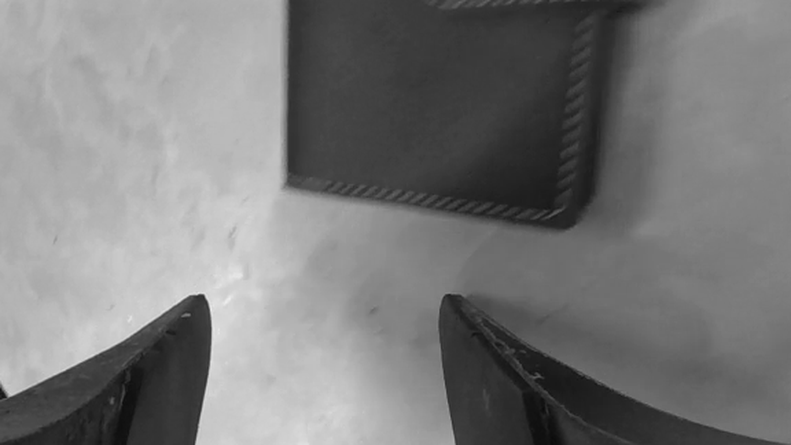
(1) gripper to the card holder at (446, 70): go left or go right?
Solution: right
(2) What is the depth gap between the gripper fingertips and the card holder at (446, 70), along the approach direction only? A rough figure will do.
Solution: about 1 inch
